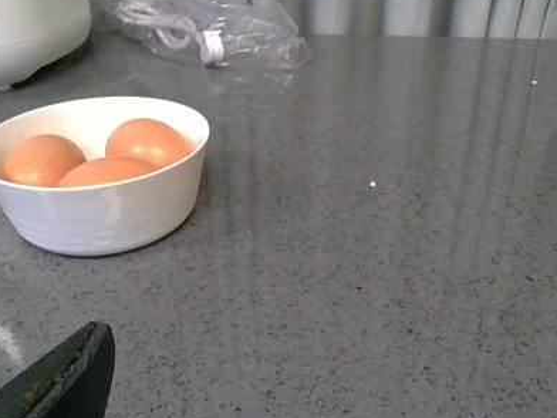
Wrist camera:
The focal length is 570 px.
Q: my fingertips and the egg @ column 39, row 161: how far apart?
A: roughly 23.5 centimeters
Q: How far should I advance the hand so its fingertips are level with the bowl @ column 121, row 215?
A: roughly 15.2 centimeters
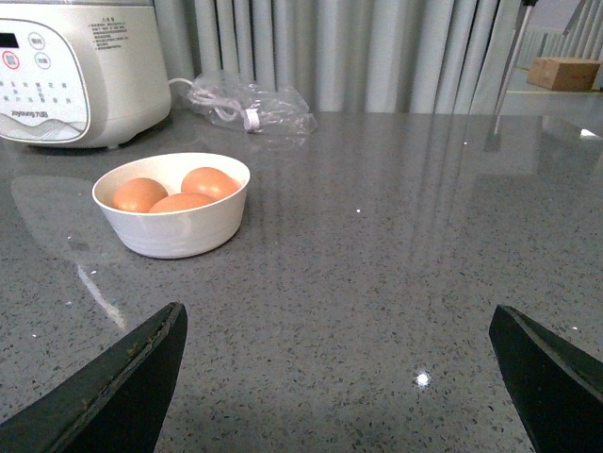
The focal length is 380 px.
Q: my fingertips and the egg @ column 137, row 195: how far apart?
A: roughly 23.5 centimeters
Q: How far should I advance the hand so its fingertips are level with the bowl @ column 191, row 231?
A: roughly 15.2 centimeters
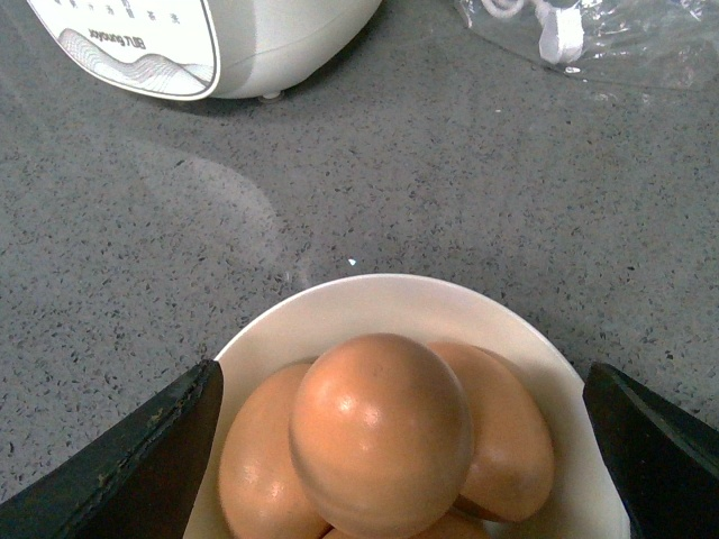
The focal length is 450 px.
Q: my fingertips and the bowl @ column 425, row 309: how far apart?
A: roughly 5.1 centimeters
